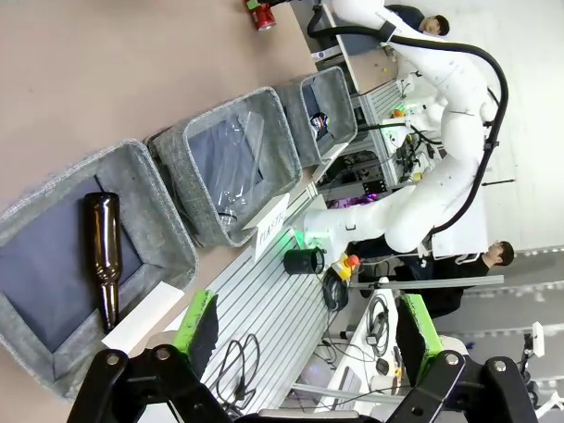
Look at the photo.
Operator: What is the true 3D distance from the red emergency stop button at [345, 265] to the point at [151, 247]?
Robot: That's roughly 818 millimetres.
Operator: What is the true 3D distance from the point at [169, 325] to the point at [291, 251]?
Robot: That's roughly 558 millimetres.
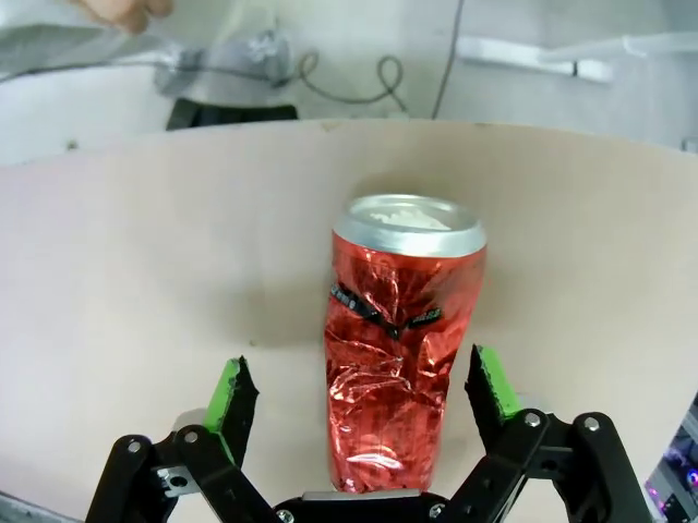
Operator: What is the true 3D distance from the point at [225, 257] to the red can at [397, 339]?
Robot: That's roughly 81 millimetres.
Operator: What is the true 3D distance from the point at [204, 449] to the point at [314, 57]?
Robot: That's roughly 989 millimetres.
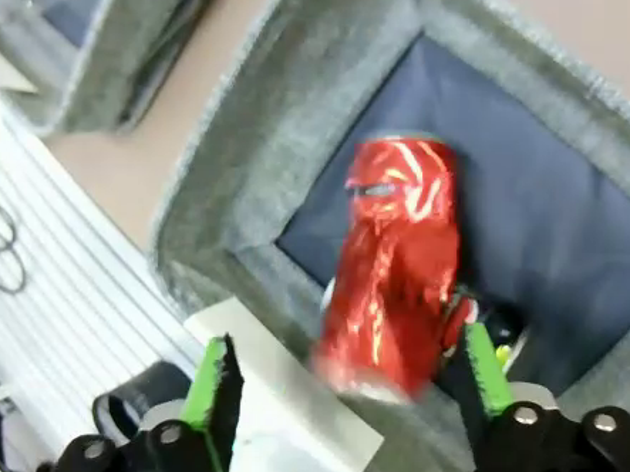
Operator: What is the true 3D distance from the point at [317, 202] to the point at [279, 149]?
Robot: That's roughly 41 millimetres.
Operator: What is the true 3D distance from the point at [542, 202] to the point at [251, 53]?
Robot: That's roughly 176 millimetres.
